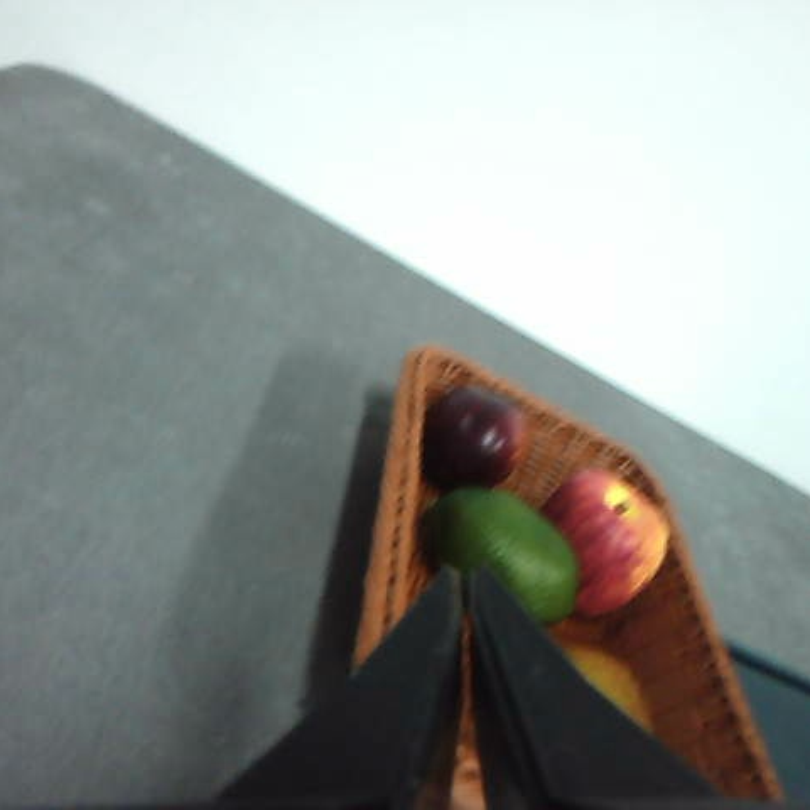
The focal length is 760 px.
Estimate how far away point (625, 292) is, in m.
0.77
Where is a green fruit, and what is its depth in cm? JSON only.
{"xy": [475, 527], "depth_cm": 36.6}
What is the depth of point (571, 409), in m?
0.70
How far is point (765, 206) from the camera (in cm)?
72.8
